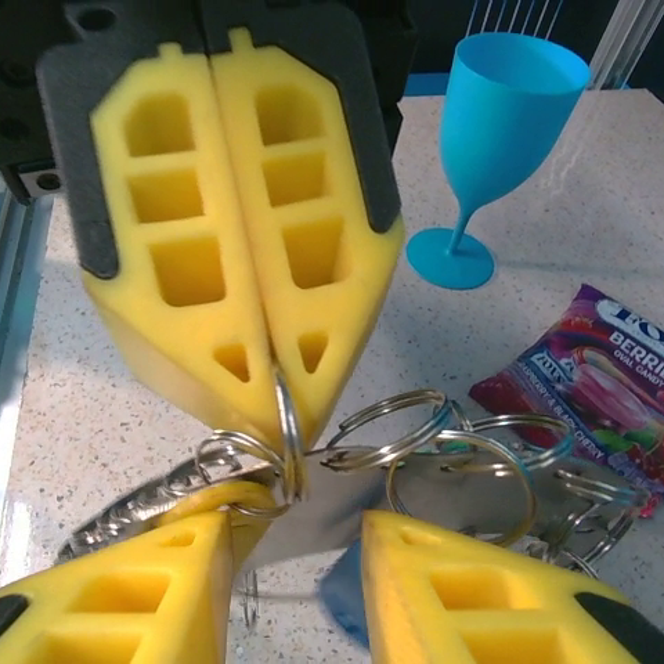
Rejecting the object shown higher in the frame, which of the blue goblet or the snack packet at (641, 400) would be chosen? The snack packet
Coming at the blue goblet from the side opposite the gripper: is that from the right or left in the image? Right
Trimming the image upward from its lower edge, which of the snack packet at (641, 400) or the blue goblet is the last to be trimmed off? The blue goblet
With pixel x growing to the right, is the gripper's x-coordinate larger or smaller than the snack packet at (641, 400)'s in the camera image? Smaller
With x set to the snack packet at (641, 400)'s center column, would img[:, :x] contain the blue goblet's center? Yes
